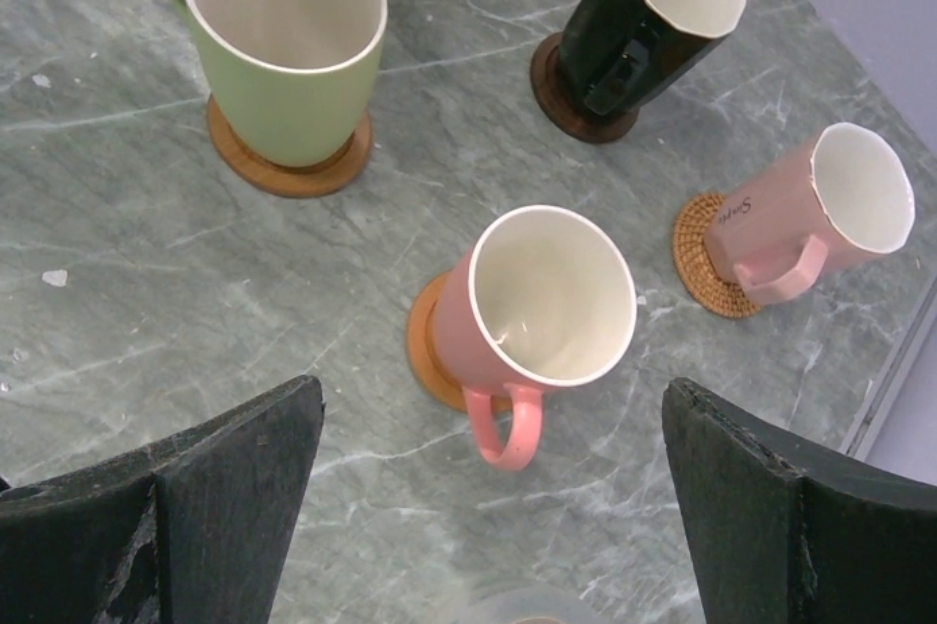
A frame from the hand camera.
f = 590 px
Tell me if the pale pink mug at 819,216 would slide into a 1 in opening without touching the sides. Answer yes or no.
No.
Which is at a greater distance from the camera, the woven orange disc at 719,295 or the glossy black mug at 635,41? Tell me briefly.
The woven orange disc, by depth.
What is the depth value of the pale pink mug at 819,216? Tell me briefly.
12.7 in, roughly.
